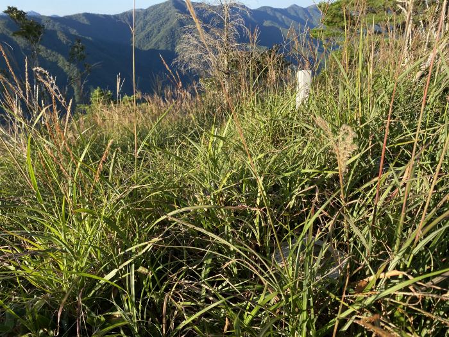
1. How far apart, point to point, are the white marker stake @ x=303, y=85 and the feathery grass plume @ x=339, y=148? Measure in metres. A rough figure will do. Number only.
1.8
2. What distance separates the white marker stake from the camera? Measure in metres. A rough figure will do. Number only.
3.2
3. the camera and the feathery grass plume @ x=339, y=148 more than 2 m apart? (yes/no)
no
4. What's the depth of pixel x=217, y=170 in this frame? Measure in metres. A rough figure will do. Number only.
2.5
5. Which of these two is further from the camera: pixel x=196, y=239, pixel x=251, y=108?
pixel x=251, y=108
